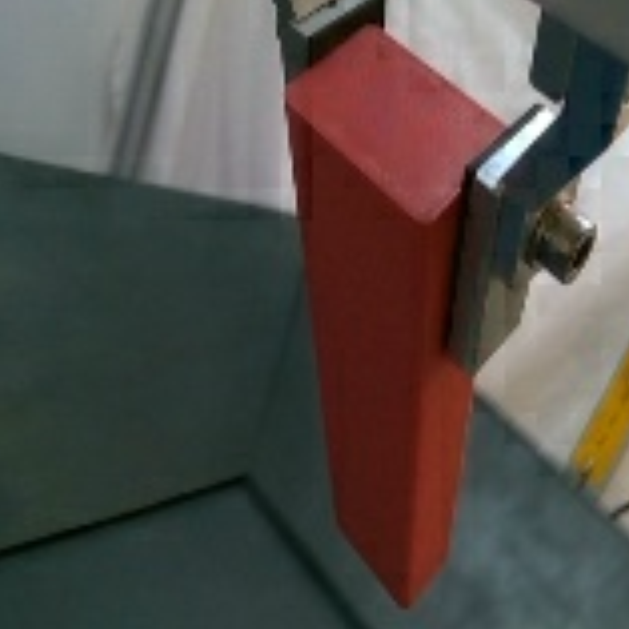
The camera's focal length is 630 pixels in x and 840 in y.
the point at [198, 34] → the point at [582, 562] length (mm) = 775
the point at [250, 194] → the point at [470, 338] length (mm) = 819
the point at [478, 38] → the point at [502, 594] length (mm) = 466
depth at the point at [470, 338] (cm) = 13.5
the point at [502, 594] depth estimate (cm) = 51.2
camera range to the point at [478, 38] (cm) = 72.2
